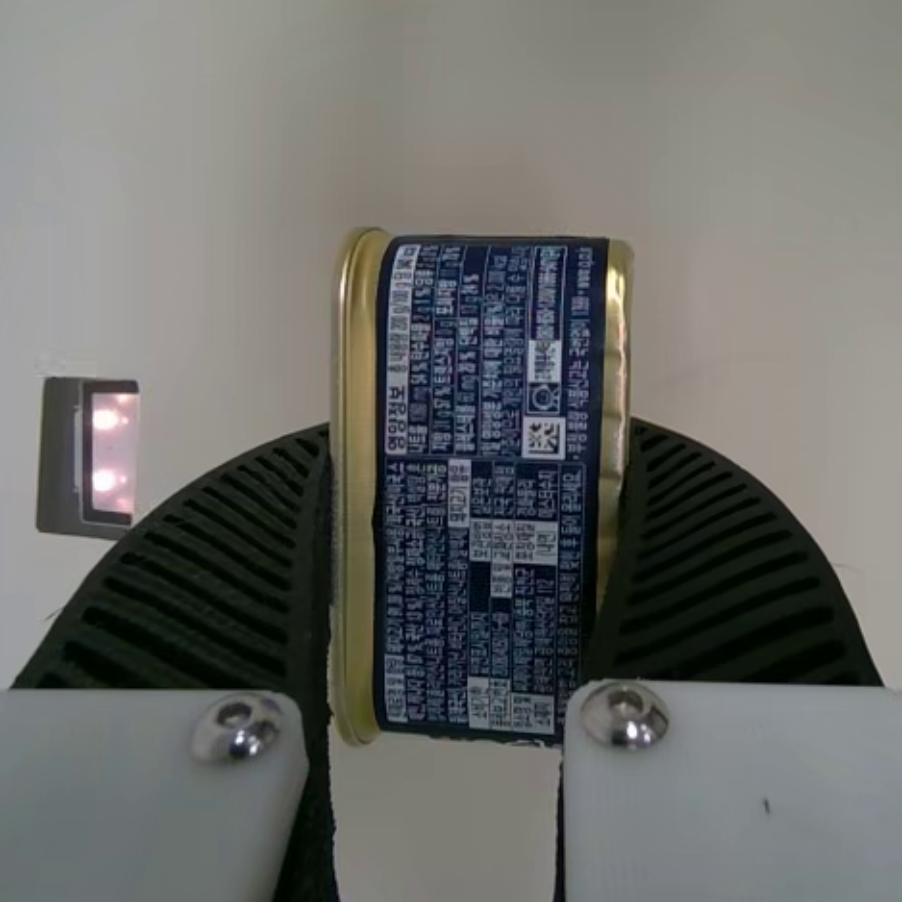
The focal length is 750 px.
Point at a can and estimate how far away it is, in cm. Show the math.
Pixel: (481, 349)
Endpoints: (472, 738), (484, 238)
Span in the image = sqrt((484 - 472)^2 + (738 - 238)^2) = 500 px
Real span: about 7.9 cm
Distance from the camera = focal length * real span / span in the image = 750 * 7.9 / 500 = 11.8 cm
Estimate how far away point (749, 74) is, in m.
0.223
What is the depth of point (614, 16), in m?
0.234
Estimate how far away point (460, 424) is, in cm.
11.7
